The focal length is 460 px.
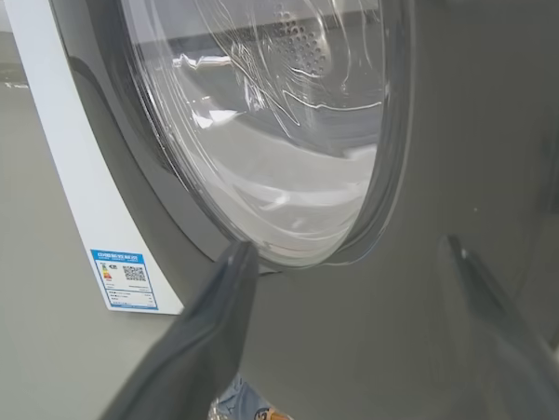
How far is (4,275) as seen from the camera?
75.0 cm

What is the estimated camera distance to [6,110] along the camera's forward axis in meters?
1.20

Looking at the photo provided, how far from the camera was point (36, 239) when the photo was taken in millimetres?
813

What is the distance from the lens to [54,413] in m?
0.58

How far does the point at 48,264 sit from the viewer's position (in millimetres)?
765

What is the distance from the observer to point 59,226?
83.9 centimetres

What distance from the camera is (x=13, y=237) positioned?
0.82 meters

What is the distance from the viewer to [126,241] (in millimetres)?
579
